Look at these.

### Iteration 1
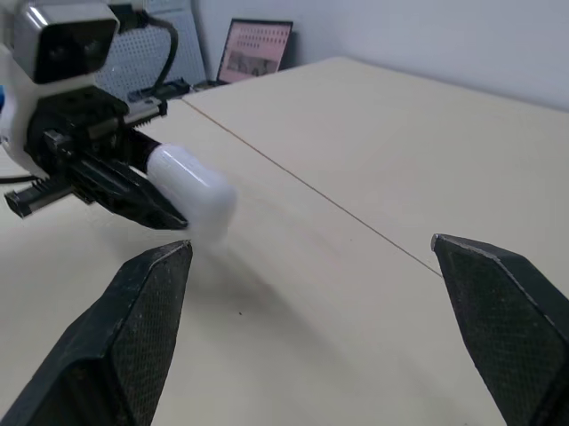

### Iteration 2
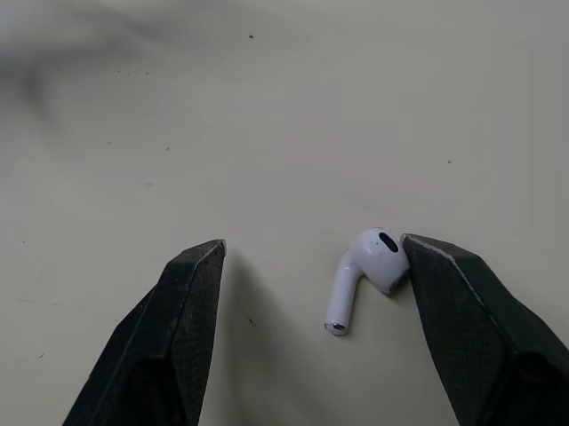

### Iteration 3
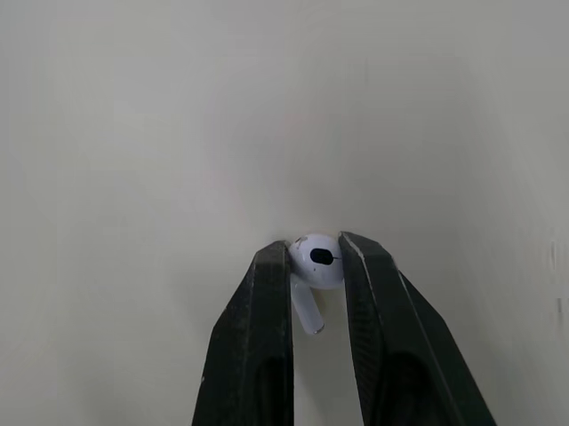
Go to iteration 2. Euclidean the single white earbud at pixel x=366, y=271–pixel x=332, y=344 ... 2.4 centimetres
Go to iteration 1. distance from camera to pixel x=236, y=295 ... 25.5 centimetres
